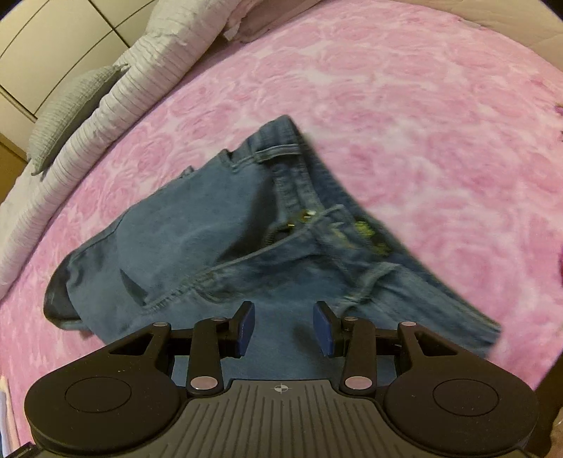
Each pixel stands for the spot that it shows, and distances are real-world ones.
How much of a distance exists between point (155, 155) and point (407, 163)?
42.4 centimetres

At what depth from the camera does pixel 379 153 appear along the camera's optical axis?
10.93 inches

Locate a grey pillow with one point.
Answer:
(67,112)

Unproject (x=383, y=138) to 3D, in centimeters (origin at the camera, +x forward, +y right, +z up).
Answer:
(28.2, 12.1, 12.7)

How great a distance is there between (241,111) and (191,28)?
0.32 meters

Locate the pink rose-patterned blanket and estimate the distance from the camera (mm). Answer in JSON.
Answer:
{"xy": [404, 88], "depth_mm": 303}

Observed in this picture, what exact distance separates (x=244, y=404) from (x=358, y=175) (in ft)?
0.88

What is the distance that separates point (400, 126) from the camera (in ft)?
0.92

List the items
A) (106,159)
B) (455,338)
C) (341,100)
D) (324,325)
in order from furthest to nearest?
(106,159), (341,100), (455,338), (324,325)

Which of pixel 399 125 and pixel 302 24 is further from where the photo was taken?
pixel 302 24

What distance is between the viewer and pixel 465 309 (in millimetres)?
174

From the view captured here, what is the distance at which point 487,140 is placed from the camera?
234 millimetres

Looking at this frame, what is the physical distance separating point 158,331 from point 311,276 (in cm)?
16.8

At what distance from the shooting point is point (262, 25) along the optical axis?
0.51m

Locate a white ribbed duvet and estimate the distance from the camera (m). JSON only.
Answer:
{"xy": [116, 91], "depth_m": 0.470}

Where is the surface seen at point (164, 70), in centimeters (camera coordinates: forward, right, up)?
(48.2, -28.8, 42.1)

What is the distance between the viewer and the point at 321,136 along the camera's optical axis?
12.25 inches

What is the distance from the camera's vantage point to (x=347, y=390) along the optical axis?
55 mm

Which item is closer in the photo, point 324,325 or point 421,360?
point 421,360

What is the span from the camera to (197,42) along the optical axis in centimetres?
46.9
